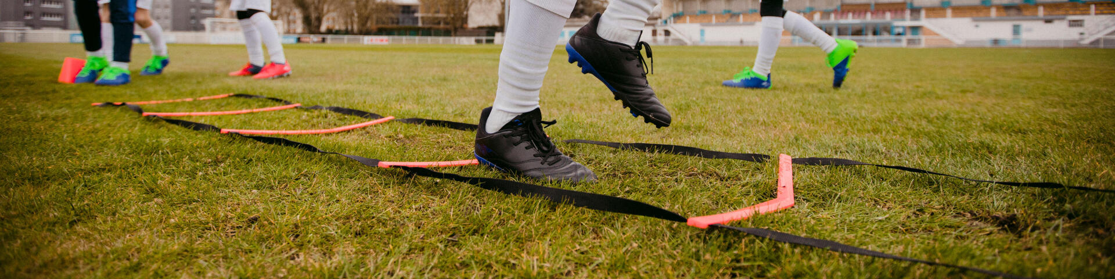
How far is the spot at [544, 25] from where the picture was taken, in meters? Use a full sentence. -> The estimated depth of the spot at [544, 25] from the camera is 1.072 meters.
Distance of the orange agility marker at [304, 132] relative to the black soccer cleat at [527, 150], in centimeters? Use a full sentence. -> Measured in 3D, the distance from the black soccer cleat at [527, 150] to the orange agility marker at [304, 132] is 72.9 centimeters.
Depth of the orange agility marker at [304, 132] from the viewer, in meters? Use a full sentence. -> Along the camera's viewing axis, the orange agility marker at [304, 132] is 1.548 meters out.
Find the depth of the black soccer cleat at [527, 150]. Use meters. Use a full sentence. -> In camera coordinates, the black soccer cleat at [527, 150] has a depth of 1.140 meters.
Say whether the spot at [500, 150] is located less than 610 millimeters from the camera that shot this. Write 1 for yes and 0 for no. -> 0
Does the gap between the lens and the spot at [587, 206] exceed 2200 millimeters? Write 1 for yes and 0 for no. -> 0
